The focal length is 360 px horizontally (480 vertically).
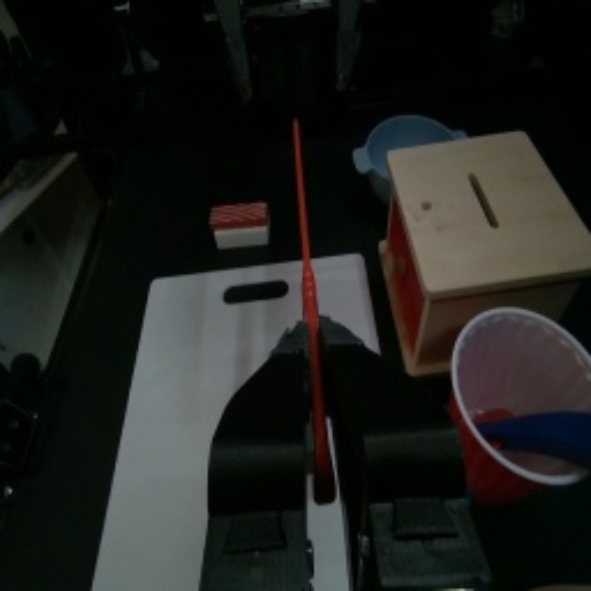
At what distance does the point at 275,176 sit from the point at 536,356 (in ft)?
1.29

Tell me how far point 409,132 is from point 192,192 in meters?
0.33

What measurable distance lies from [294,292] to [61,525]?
29.0 centimetres

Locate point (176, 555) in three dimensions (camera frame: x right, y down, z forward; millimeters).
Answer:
(-105, 168, 309)

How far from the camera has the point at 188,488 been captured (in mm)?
336

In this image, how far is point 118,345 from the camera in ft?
1.39

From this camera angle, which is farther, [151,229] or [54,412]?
[151,229]

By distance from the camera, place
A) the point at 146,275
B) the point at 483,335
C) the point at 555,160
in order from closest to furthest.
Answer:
1. the point at 483,335
2. the point at 146,275
3. the point at 555,160

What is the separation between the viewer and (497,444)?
29.0 cm

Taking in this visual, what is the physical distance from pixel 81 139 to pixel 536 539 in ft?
2.49

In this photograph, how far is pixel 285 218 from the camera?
509 mm

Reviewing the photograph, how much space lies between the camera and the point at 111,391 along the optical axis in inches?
15.48

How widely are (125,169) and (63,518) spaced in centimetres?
41.4

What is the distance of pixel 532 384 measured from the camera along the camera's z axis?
0.29m

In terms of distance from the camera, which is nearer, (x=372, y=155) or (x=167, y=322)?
(x=167, y=322)

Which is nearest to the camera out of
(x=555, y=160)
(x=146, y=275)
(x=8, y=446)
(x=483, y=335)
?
(x=483, y=335)

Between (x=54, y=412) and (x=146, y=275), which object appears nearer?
(x=54, y=412)

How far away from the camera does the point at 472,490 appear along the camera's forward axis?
0.939 feet

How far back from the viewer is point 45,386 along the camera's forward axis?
15.67 inches

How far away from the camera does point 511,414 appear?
1.035 ft

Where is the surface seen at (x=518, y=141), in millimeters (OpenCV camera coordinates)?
(231, -121, 375)

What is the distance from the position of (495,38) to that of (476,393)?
0.67 m

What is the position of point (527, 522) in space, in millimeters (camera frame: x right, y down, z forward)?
(195, 144, 303)
